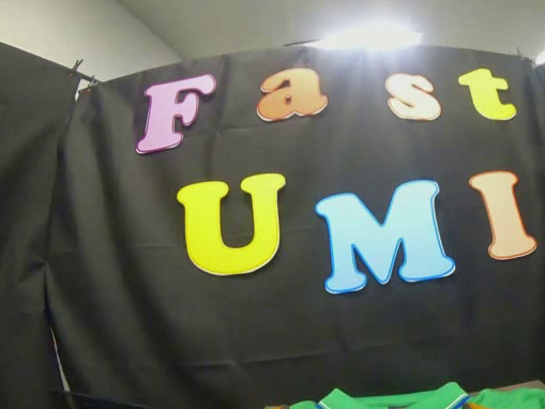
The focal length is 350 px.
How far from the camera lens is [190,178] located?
1.092m

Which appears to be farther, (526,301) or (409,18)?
(409,18)

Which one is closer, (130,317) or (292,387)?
(292,387)

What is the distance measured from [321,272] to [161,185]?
0.591 m

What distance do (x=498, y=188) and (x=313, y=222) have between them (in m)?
0.546

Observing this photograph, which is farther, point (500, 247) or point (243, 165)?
point (243, 165)

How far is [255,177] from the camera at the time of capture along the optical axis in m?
1.061

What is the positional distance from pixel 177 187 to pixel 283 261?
43.0cm

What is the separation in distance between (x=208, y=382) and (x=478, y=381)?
75.8 centimetres

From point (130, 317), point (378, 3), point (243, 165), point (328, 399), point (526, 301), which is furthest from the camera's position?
point (378, 3)

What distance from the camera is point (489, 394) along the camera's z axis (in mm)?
285

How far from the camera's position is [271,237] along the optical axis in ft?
3.259

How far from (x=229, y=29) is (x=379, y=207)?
2393mm

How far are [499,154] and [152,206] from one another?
106.8 cm

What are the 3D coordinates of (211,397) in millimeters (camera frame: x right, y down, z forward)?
(-215, 595, 844)

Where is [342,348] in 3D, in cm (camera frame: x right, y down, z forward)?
(16.9, 43.4, 84.0)

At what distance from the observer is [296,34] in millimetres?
2579

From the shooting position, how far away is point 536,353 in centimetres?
66.2

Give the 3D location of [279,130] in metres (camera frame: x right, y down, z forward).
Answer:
(0.012, -0.271, 1.104)

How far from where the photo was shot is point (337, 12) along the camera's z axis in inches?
89.82

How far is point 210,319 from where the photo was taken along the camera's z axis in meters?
0.925

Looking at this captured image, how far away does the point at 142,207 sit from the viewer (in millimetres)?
1055

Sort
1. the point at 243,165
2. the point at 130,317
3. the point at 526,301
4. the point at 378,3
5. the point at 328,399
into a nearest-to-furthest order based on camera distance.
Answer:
1. the point at 328,399
2. the point at 526,301
3. the point at 130,317
4. the point at 243,165
5. the point at 378,3
